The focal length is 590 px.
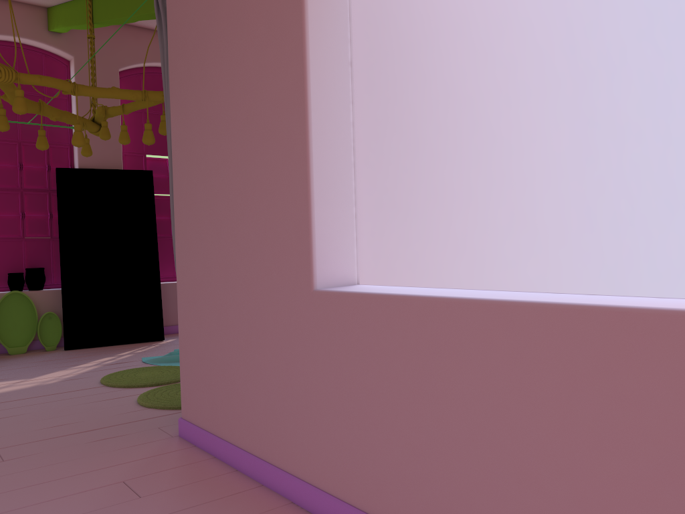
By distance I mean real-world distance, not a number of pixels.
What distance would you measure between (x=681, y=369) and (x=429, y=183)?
1771mm

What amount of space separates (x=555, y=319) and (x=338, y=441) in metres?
1.10

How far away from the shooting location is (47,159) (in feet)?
24.3

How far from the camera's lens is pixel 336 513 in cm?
232

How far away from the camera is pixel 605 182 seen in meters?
3.97

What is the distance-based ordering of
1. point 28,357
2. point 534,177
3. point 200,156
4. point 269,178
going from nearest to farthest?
point 269,178
point 200,156
point 534,177
point 28,357

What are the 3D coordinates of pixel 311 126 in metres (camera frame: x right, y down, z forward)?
(-0.13, -0.56, 2.41)

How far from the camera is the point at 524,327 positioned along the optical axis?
1.62 metres

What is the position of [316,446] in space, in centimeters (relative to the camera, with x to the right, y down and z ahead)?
(-11, 75, 244)

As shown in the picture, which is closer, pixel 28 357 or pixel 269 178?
pixel 269 178

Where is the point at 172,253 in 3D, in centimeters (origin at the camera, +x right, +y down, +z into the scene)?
(-241, -14, 839)

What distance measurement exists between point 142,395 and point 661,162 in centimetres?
430

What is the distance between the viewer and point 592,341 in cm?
147

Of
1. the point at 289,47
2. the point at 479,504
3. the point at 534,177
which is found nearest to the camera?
the point at 479,504

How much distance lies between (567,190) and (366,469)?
2.33 metres

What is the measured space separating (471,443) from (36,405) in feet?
12.3

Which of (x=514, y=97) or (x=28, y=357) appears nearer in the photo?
(x=514, y=97)

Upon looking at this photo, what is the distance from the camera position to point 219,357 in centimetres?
311

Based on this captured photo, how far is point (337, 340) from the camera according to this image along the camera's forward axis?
2.29m

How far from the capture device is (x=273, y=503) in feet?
8.39

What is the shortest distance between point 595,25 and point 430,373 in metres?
3.08

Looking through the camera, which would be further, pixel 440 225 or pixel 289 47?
pixel 440 225

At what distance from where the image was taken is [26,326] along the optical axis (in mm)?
6988
